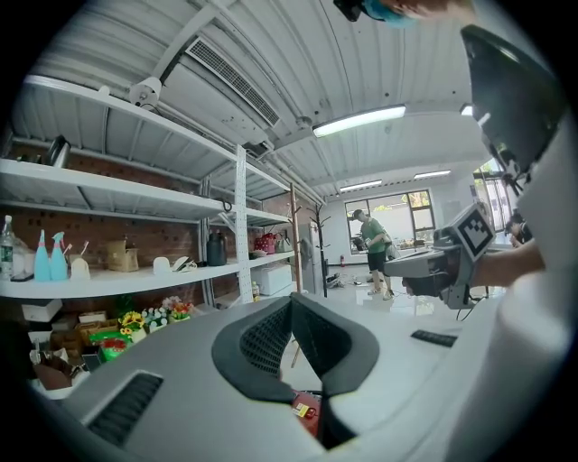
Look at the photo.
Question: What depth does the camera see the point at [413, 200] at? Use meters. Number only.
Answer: 4.24

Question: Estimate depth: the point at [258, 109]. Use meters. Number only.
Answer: 1.16

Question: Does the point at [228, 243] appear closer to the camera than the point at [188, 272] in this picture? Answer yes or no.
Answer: No.

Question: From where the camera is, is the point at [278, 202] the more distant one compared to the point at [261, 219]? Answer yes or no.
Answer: Yes.

